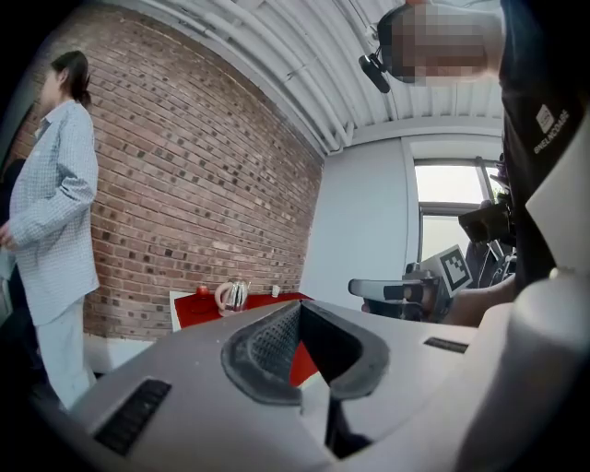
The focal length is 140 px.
Prompt: The spot at [297, 165] — depth, in millimeters?
Response: 1440 millimeters

Prompt: Say how far the spot at [325, 109] is from the spot at [272, 307]. I need it in millimeters.
Response: 1634 millimeters

Prompt: What's the depth to the kettle at [234, 295], in millimeters?
Response: 666 millimeters

Prompt: I'd like the distance from the camera to the spot at [194, 286]. I need it in millimeters.
Response: 746 millimeters

